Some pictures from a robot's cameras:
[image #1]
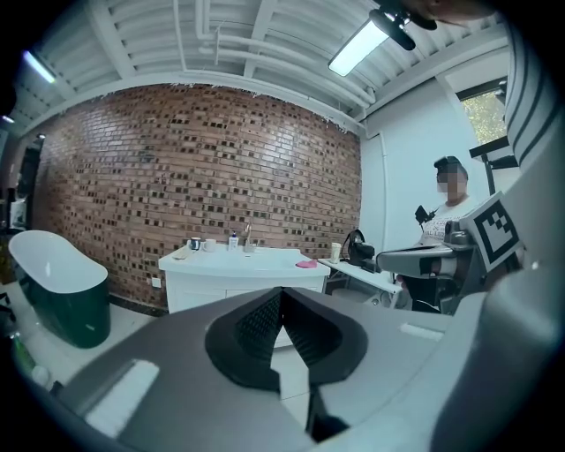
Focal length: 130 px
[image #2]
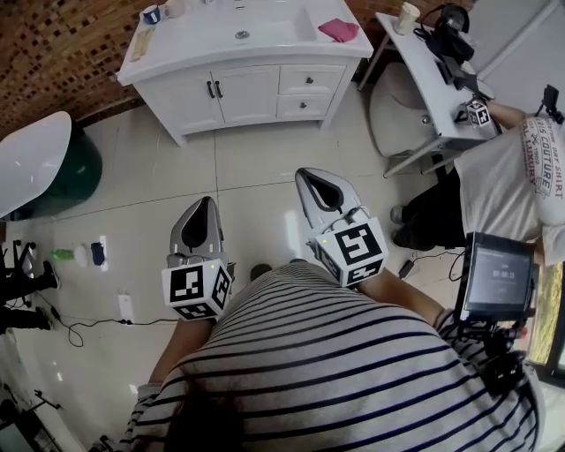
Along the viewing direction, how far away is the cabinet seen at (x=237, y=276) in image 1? 65.3 centimeters.
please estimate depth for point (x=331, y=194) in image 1 148.1 centimeters.
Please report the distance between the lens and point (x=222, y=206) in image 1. 108.3 centimeters.
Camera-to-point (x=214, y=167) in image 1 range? 104.1 centimeters.
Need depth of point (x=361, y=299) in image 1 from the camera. 110.1 centimeters.
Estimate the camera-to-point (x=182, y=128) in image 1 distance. 90.5 centimeters.
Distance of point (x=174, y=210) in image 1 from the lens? 94.0 centimeters.
